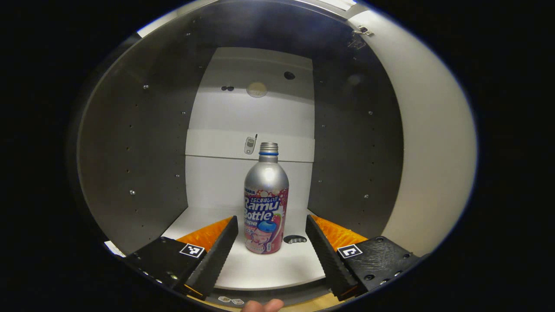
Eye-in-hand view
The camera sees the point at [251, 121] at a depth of 34.6 cm.
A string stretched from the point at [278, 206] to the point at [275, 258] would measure 10.5 cm.
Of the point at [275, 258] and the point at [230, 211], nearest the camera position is the point at [275, 258].
